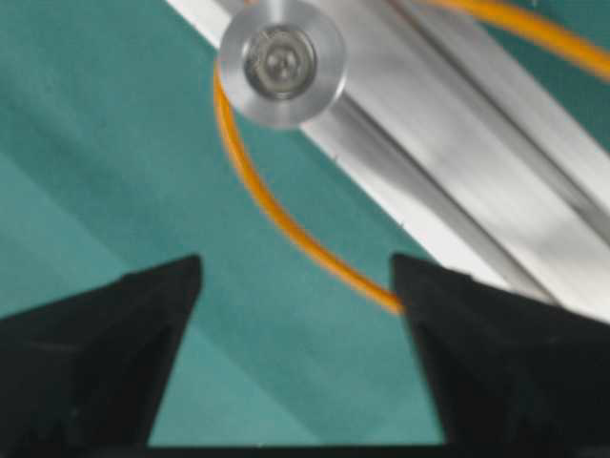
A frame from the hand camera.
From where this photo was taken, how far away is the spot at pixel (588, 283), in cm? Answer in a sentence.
The z-distance from the camera to the spot at pixel (588, 283) is 21.1 centimeters.
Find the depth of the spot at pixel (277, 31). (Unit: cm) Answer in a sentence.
Relative to the camera, the spot at pixel (277, 31) sits at a depth of 14.5 centimeters.
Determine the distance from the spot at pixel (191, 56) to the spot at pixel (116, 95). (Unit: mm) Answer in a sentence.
The distance from the spot at pixel (191, 56) to the spot at pixel (116, 95) is 31 millimeters.
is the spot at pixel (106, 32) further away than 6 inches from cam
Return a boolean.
True
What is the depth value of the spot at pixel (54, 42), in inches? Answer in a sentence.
The distance from the camera to the spot at pixel (54, 42) is 8.6 inches.
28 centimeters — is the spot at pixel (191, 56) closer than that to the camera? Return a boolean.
True
